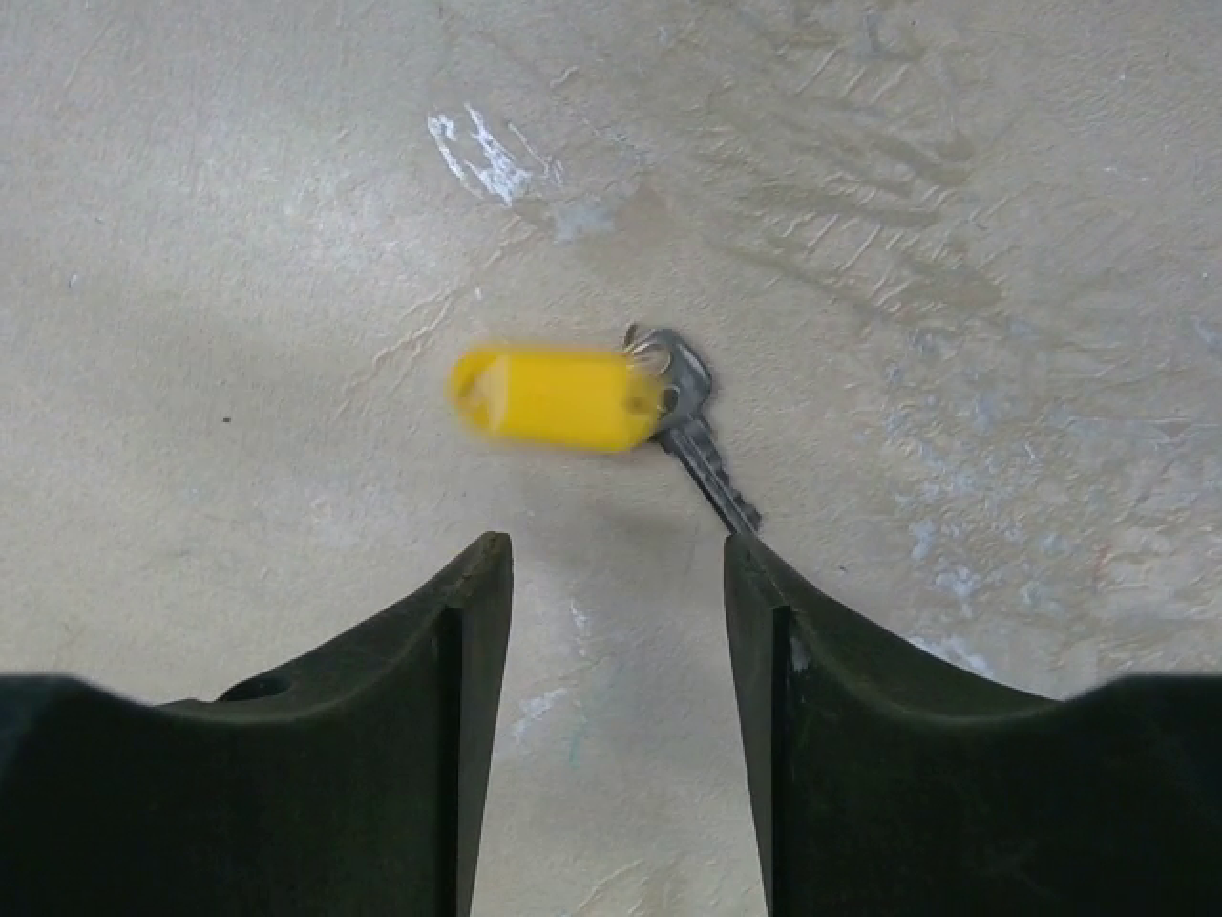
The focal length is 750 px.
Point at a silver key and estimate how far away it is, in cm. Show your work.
Position in the image: (684, 434)
Endpoints: (655, 328), (723, 523)
Span in the image = √((723 − 655)² + (523 − 328)²) = 207 px
Real span ≈ 4.8 cm
Depth = focal length × real span / span in the image = 750 × 4.8 / 207 = 17.4 cm
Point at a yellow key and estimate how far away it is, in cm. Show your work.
Position in the image: (575, 400)
Endpoints: (448, 389), (662, 406)
Span in the image = √((662 − 448)² + (406 − 389)²) = 215 px
Real span ≈ 5.0 cm
Depth = focal length × real span / span in the image = 750 × 5.0 / 215 = 17.4 cm
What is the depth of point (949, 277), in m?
0.161
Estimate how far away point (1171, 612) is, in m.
0.173
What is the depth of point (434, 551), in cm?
18.4
